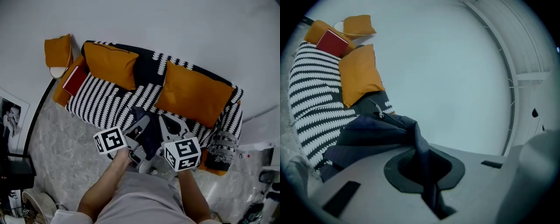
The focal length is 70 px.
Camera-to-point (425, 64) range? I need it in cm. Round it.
around 58 cm
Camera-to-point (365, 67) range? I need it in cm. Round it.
around 36 cm
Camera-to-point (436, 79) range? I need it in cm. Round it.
around 62 cm
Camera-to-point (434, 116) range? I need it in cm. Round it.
around 69 cm
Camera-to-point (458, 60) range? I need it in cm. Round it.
around 58 cm
